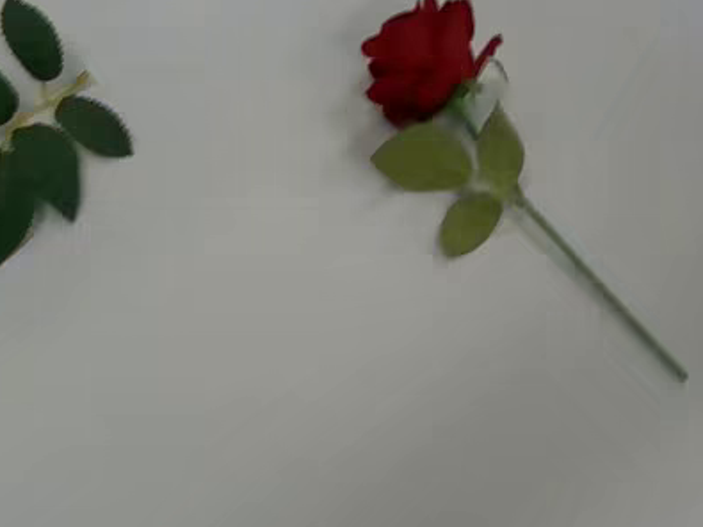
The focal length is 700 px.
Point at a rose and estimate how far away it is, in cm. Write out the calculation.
Position in the image: (426, 54)
Endpoints: (373, 100), (473, 15)
Size in pixels = √((473 − 373)² + (100 − 15)²) = 131 px
True size ≈ 8.3 cm
Depth = focal length × true size ÷ size in pixels = 700 × 8.3 ÷ 131 = 44.4 cm
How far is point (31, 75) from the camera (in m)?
0.389
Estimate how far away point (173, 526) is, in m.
0.369
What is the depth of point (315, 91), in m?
0.455
